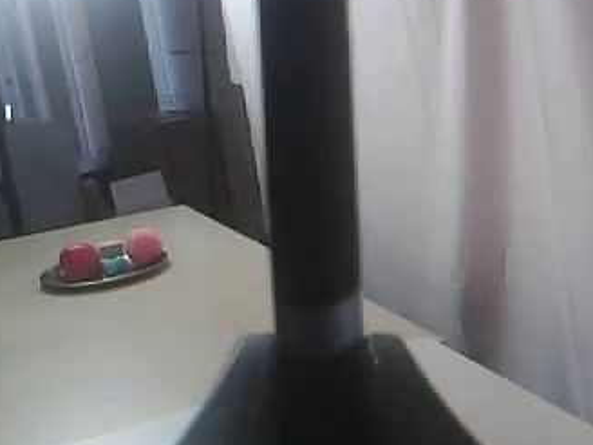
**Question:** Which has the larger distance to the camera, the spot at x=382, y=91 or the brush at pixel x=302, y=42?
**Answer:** The spot at x=382, y=91, by depth.

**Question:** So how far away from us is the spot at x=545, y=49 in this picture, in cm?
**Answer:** It's 99.8 cm away.

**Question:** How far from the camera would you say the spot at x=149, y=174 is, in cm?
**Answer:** Somewhere near 340.2 cm.

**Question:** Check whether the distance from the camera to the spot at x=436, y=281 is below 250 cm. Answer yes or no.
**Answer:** yes

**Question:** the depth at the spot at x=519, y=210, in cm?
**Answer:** Estimated at 113.7 cm.

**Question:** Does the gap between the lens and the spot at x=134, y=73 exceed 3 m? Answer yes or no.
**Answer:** yes

